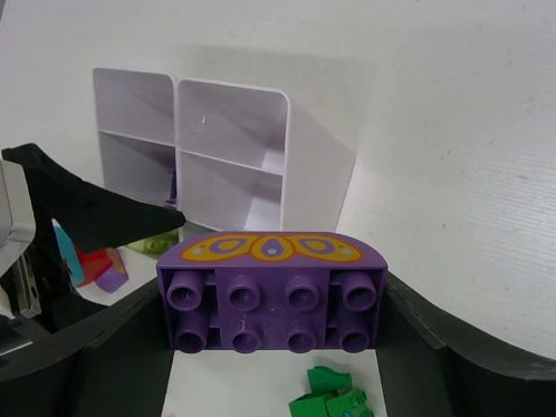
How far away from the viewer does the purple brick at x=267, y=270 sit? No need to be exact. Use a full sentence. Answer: From the viewpoint of this photo, the purple brick at x=267, y=270 is 12 cm away.
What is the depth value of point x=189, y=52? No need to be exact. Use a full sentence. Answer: Relative to the camera, point x=189, y=52 sits at a depth of 50 cm.
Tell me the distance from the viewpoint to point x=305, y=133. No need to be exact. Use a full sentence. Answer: The camera is separated from point x=305, y=133 by 29 cm.
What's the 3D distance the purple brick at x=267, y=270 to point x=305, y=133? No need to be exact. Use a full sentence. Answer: distance from the purple brick at x=267, y=270 to point x=305, y=133 is roughly 19 cm
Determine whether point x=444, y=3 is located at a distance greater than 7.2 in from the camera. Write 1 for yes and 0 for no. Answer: 1
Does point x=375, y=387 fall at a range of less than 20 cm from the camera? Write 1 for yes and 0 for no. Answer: 0
